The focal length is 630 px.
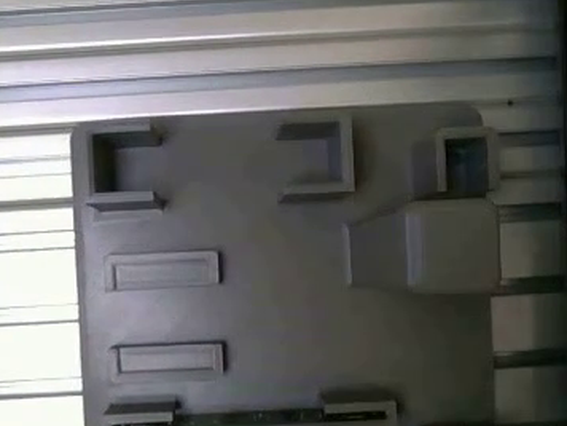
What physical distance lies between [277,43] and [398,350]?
17.5cm

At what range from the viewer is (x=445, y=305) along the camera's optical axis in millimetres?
337

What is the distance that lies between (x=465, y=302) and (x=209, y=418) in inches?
5.85

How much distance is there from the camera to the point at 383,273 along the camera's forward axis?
9.60 inches

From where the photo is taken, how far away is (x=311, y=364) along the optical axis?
0.33 meters

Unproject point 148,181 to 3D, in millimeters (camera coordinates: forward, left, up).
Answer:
(327, 71, 16)

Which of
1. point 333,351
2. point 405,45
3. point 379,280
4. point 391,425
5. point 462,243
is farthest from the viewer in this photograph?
point 405,45

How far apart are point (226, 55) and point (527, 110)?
0.17 meters

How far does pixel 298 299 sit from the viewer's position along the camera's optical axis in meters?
0.33

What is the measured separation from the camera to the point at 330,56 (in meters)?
0.35

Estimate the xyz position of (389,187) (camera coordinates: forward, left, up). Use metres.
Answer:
(0.338, -0.055, 0.013)

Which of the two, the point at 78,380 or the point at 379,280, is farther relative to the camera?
the point at 78,380

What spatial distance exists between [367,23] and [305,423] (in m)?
0.21

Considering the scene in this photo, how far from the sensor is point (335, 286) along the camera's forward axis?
330 mm

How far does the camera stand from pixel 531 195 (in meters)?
0.35

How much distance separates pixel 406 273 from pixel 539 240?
0.594 feet

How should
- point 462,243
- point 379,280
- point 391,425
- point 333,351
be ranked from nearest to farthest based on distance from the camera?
point 462,243 → point 379,280 → point 391,425 → point 333,351

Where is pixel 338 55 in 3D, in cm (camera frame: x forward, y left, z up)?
(35.0, -2.9, 8.4)

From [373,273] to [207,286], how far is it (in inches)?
3.76

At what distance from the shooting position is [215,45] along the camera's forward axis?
0.34 metres

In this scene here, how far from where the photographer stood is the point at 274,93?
1.129 feet

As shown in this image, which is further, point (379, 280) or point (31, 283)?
point (31, 283)
